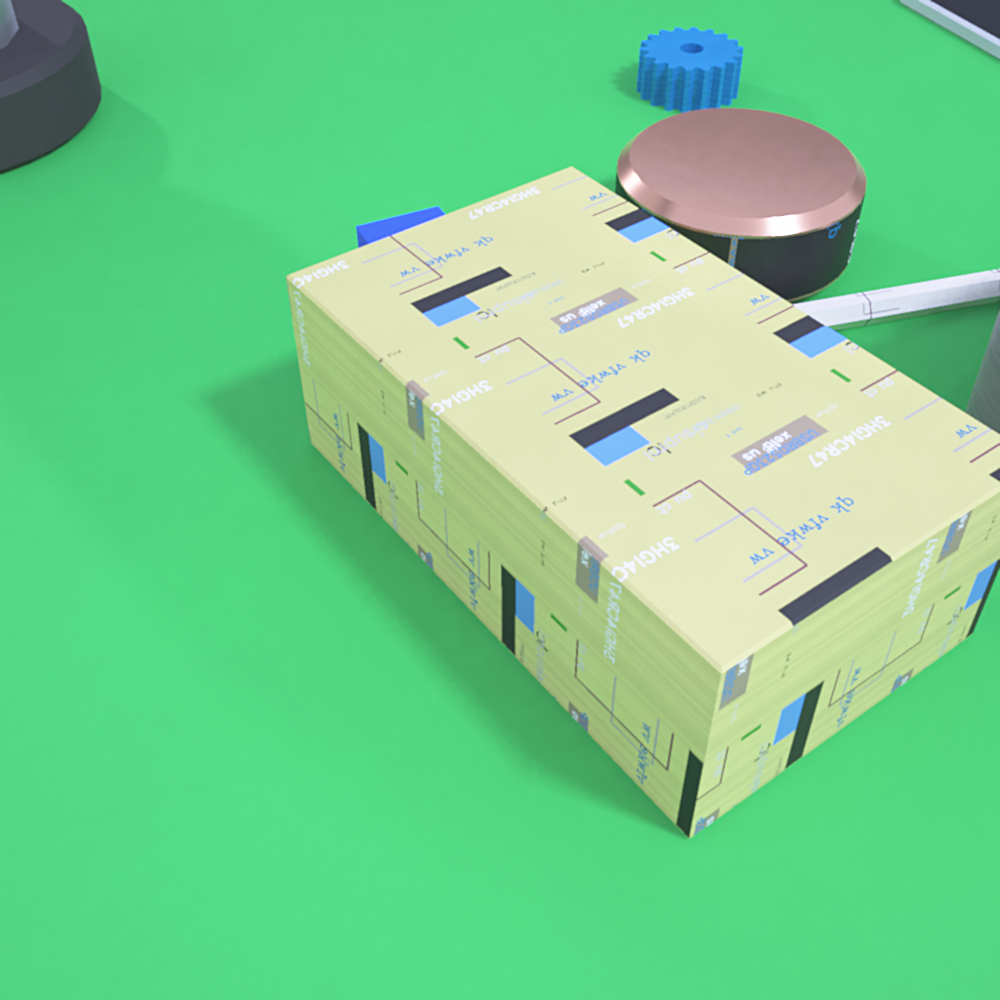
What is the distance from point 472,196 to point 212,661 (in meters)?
0.235

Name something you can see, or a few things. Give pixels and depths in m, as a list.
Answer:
- can (751, 193): 0.397 m

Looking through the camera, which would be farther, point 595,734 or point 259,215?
point 259,215

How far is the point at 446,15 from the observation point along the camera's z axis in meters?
0.590

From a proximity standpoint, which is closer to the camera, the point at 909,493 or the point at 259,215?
the point at 909,493

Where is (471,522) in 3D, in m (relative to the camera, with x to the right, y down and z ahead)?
(-0.007, 0.005, 0.289)

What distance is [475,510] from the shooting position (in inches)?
11.17

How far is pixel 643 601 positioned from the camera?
23.7 cm

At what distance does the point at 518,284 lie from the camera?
1.035 ft

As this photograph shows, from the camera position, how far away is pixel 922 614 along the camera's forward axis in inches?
10.79

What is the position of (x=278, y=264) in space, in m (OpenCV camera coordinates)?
(-0.079, -0.084, 0.432)

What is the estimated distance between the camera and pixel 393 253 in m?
0.326

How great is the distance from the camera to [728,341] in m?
0.297

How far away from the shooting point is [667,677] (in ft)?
0.793

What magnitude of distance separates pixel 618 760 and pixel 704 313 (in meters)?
0.113

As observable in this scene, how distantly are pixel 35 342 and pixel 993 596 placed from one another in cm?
30.5

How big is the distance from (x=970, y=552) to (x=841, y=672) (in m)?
0.041
